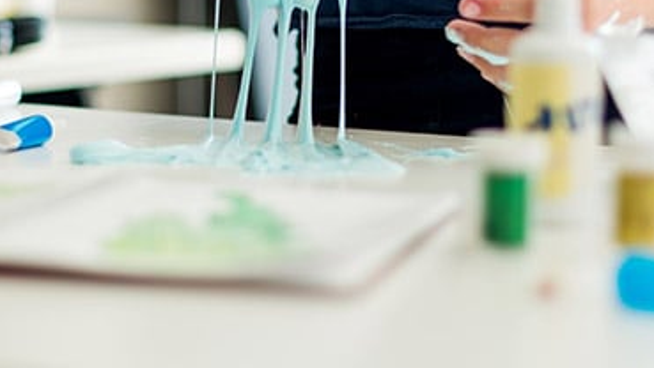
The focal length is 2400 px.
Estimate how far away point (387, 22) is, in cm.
186.4
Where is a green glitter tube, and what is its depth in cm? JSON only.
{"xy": [509, 184], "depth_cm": 124.0}
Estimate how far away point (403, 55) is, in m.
1.864
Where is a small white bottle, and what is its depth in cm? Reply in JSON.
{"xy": [559, 98], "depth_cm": 125.1}
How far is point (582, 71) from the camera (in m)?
1.255
